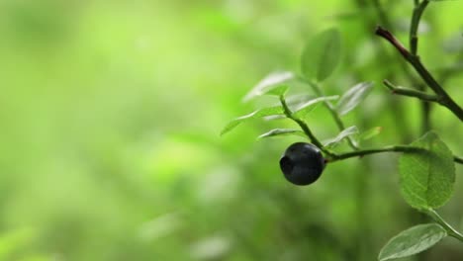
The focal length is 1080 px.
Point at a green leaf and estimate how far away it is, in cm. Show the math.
Location: (427, 173)
Endpoints: (422, 209), (432, 131)
Span in pixels = sqrt((432 - 422)^2 + (209 - 131)^2) = 79 px
Actual span ≈ 1.4 cm
Distance = focal length * actual span / span in pixels = 1080 * 1.4 / 79 = 19.1 cm
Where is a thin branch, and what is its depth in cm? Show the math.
Location: (374, 151)
Endpoints: (327, 160), (422, 148)
Span in pixels = sqrt((422 - 327)^2 + (160 - 148)^2) = 96 px
Actual span ≈ 1.7 cm
Distance = focal length * actual span / span in pixels = 1080 * 1.7 / 96 = 19.1 cm
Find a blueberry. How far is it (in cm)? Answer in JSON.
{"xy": [302, 163], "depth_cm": 19.2}
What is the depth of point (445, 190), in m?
0.195
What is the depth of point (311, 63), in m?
0.233
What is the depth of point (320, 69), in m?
0.232
